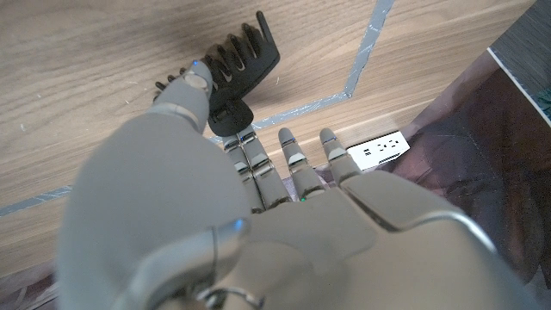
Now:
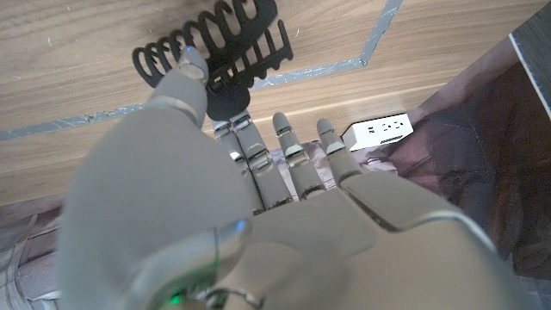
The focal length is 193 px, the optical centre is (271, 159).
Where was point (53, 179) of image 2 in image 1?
[43, 248]
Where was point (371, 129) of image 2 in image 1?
[367, 151]
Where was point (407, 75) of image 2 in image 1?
[394, 98]
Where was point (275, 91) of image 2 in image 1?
[265, 133]
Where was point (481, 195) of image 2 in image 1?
[493, 204]
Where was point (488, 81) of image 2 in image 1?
[474, 89]
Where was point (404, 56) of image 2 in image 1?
[387, 83]
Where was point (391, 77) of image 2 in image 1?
[378, 102]
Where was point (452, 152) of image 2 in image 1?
[453, 162]
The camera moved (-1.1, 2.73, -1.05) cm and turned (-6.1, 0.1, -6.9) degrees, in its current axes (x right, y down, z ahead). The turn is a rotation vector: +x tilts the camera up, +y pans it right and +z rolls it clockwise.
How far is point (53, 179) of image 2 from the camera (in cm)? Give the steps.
In image 1: (43, 248)
Lens distortion: small, but non-square pixels can throw off triangulation
Estimated depth ≈ 41.3 cm
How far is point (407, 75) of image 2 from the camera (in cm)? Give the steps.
In image 1: (394, 98)
Lens distortion: small, but non-square pixels can throw off triangulation
Estimated depth ≈ 31.8 cm
